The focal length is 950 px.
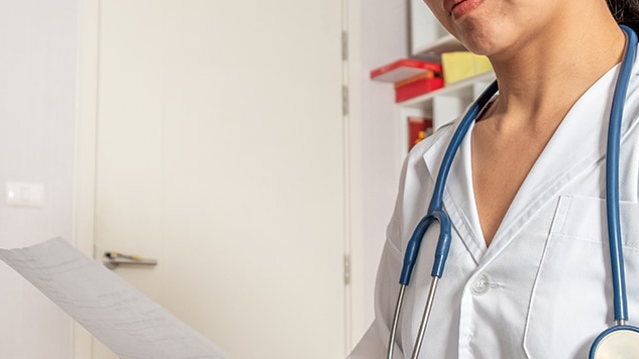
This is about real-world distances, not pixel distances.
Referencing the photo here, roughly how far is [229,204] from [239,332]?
49 centimetres

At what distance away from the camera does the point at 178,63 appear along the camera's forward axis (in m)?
3.61

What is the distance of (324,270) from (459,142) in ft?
8.99

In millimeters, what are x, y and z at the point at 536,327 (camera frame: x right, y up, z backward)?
(198, -135, -868)

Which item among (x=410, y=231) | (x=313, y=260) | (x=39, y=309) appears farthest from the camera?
(x=313, y=260)

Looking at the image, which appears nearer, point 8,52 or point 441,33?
point 8,52

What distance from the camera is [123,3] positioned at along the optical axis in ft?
11.6

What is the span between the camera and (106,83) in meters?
3.45

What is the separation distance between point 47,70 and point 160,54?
43 cm

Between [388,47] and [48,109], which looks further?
[388,47]

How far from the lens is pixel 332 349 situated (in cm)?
379

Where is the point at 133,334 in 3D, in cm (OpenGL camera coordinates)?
(-14, -11, -69)

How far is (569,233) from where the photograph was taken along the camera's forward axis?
35.0 inches

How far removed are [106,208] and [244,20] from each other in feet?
3.17

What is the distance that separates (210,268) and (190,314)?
7.3 inches

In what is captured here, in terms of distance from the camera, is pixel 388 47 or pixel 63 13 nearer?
pixel 63 13

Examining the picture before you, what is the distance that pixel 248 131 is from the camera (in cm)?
373

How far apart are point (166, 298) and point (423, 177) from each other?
7.80 ft

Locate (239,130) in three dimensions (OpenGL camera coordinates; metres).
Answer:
(-0.31, 0.19, -3.70)

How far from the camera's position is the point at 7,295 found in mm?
3179

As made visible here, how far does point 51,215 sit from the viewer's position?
329 centimetres

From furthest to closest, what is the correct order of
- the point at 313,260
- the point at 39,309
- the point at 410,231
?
the point at 313,260, the point at 39,309, the point at 410,231

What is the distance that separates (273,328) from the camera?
3.66 meters
